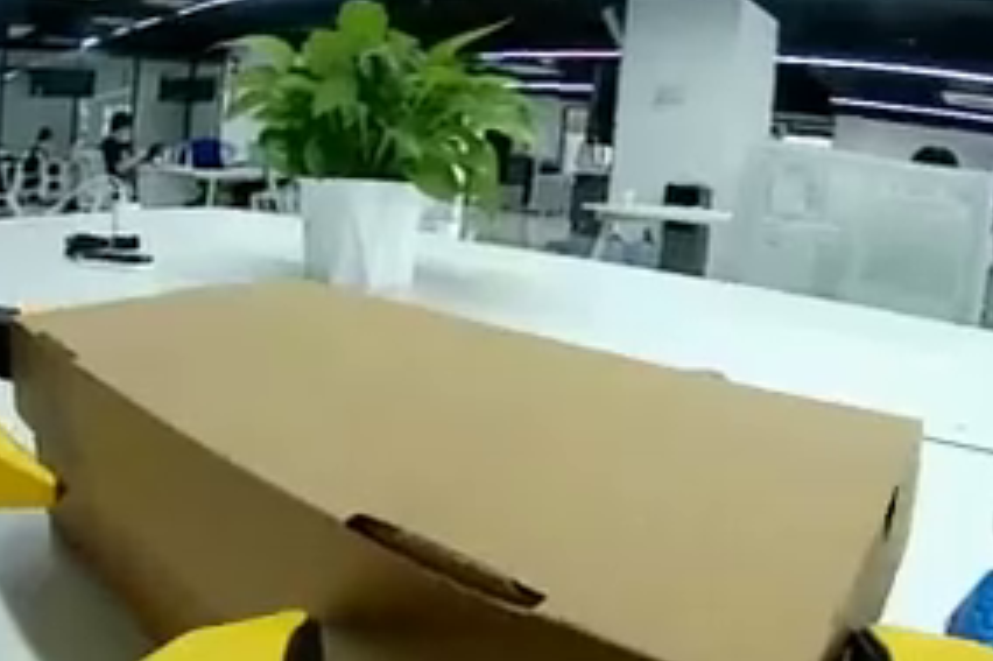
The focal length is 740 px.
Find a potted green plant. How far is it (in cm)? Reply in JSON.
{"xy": [375, 117], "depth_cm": 77.2}
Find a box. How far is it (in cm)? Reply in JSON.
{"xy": [585, 568], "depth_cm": 11.0}
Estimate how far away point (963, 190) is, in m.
1.07
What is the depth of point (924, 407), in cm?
55.9
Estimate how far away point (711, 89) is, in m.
5.74
